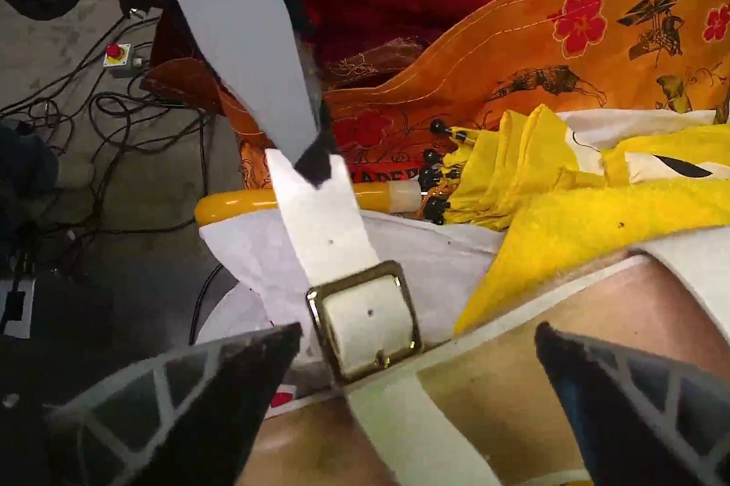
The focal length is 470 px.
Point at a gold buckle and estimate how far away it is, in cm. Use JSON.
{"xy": [388, 269], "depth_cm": 12.2}
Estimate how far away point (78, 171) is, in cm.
117.0
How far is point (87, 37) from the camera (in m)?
1.342
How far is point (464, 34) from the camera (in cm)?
24.2
